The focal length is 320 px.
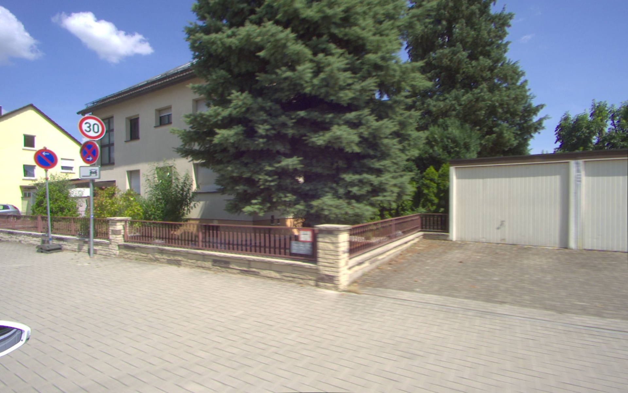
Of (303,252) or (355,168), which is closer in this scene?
(303,252)

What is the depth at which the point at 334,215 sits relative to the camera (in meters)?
6.23

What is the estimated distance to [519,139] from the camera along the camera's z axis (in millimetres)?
13470

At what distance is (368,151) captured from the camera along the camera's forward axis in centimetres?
683

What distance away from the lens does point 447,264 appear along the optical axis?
685 cm

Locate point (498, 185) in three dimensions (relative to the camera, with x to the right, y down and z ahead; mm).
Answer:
(5167, -461, 9013)

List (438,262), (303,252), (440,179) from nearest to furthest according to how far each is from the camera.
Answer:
(303,252)
(438,262)
(440,179)

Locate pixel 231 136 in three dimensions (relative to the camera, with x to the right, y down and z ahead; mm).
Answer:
(-1559, -1190, 6003)

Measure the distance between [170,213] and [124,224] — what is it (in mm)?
2806

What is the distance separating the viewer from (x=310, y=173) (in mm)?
6808

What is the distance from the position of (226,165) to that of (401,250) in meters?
4.74

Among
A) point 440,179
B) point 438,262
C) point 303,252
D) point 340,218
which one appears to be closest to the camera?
point 303,252

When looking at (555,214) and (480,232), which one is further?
(480,232)

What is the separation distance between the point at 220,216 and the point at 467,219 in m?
9.28

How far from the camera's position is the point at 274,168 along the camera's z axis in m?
6.37

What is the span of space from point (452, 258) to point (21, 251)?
12.4m

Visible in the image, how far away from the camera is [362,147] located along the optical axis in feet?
22.7

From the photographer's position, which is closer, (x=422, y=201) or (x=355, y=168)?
(x=355, y=168)

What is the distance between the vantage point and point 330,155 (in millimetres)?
6916

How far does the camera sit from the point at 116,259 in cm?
810

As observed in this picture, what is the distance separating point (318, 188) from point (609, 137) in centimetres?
3162

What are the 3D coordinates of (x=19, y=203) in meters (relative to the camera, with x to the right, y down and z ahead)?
(-27.41, 0.09, 29.84)

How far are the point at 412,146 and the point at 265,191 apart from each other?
3820 millimetres
